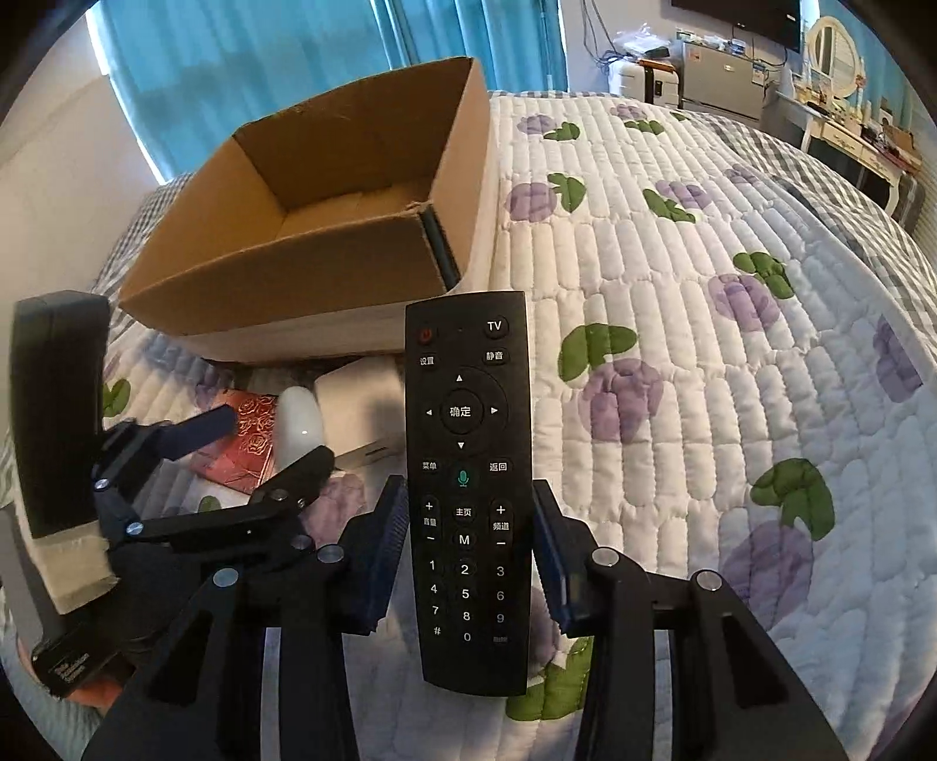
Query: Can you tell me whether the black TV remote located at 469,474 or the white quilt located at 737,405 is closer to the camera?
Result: The black TV remote is closer.
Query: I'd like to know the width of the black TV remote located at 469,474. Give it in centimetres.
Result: It's about 3.7 cm across.
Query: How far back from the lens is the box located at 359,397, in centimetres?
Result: Close to 17.6 cm.
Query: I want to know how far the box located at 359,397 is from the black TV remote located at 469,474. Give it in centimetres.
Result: I get 9.3 cm.
